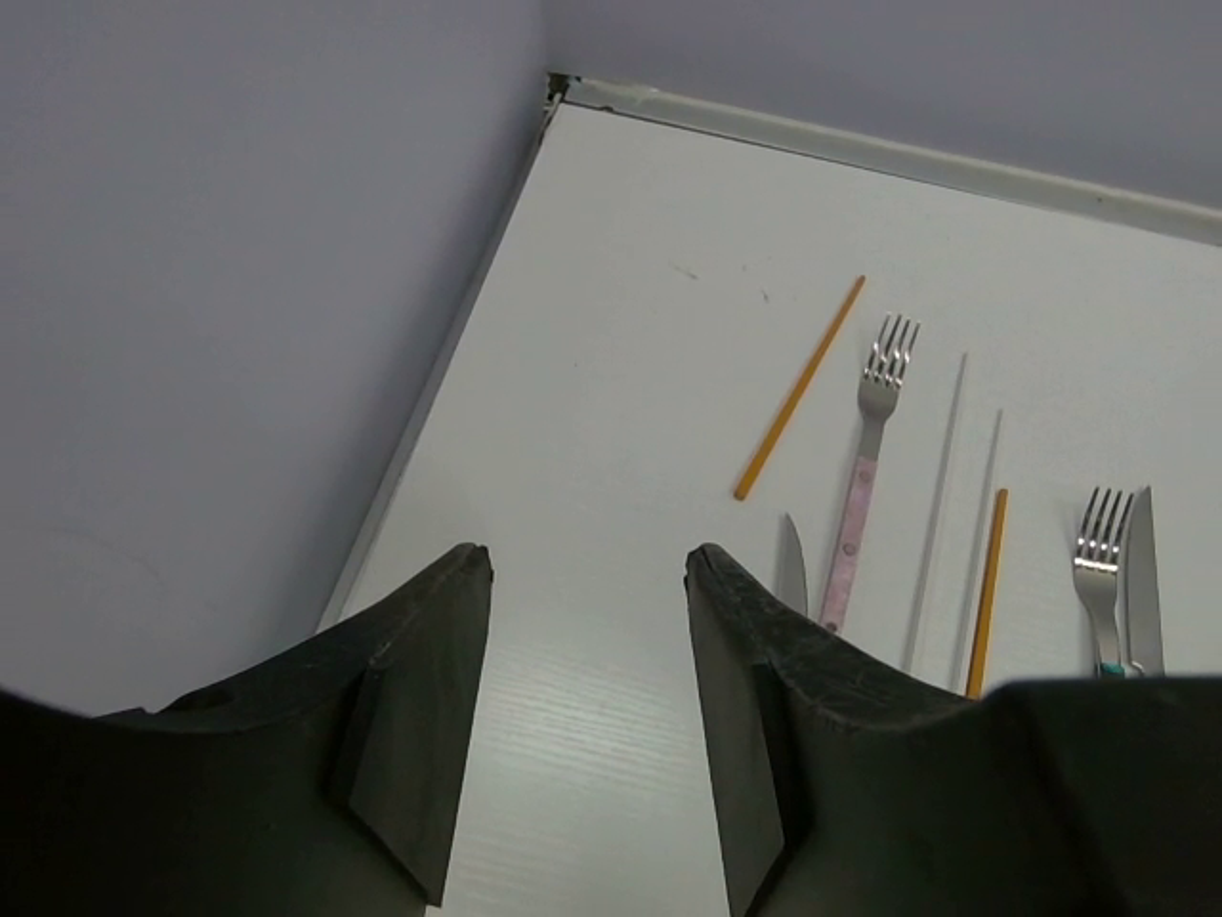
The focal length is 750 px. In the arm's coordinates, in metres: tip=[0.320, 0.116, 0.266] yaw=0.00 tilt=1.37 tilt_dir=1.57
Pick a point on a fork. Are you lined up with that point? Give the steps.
Fork: at (888, 358)
Spot straight below the gripper: (590, 736)
Gap right in the picture ~ 0.186 m
Gap up in the picture ~ 0.228 m
Picture right, in the arm's axes = (cos(yaw), sin(yaw)) = (cos(0.00), sin(0.00)) = (1.000, 0.000)
Picture up, in the arm's axes = (-sin(yaw), cos(yaw)) = (0.000, 1.000)
Move = gap right * picture right + gap up * picture up = 0.186 * (1.000, 0.000) + 0.228 * (0.000, 1.000) = (0.186, 0.228) m
Target = tip + move = (0.320, 0.116) + (0.186, 0.228) = (0.506, 0.344) m
Distance to move = sqrt(0.186**2 + 0.228**2) = 0.294 m
Lined up (within 0.02 m)? 0.294 >= 0.02, so no
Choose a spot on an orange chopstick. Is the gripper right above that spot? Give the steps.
Orange chopstick: at (829, 335)
Spot straight below the gripper: (590, 736)
Gap right in the picture ~ 0.150 m
Gap up in the picture ~ 0.245 m
Picture right, in the arm's axes = (cos(yaw), sin(yaw)) = (cos(0.00), sin(0.00)) = (1.000, 0.000)
Picture up, in the arm's axes = (-sin(yaw), cos(yaw)) = (0.000, 1.000)
Move = gap right * picture right + gap up * picture up = 0.150 * (1.000, 0.000) + 0.245 * (0.000, 1.000) = (0.150, 0.245) m
Target = tip + move = (0.320, 0.116) + (0.150, 0.245) = (0.470, 0.361) m
Distance to move = sqrt(0.150**2 + 0.245**2) = 0.287 m
Lined up (within 0.02 m)? 0.287 >= 0.02, so no
